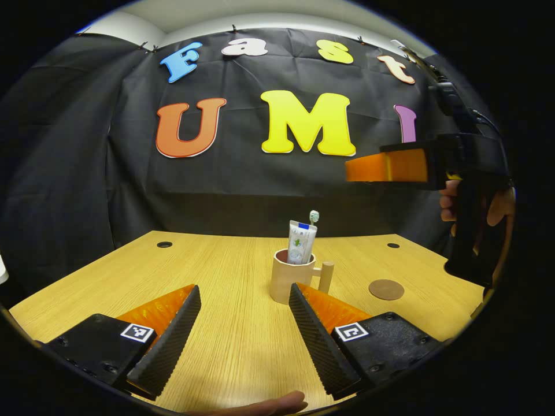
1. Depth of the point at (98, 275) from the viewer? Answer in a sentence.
The distance between the camera and the point at (98, 275) comes out to 22.7 cm.
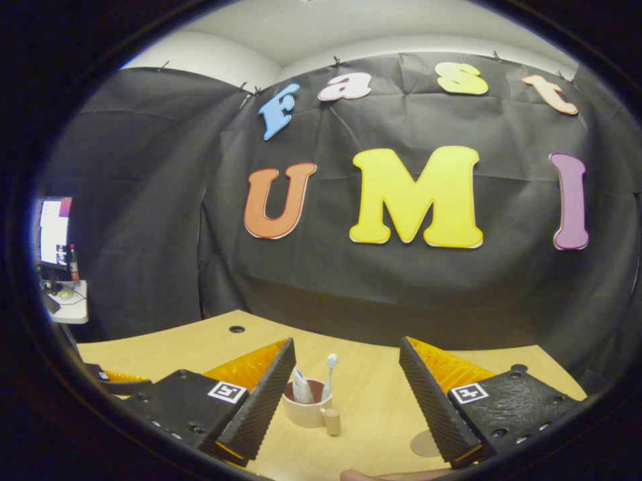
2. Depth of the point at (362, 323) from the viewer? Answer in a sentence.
The distance between the camera and the point at (362, 323) comes out to 56.7 cm.
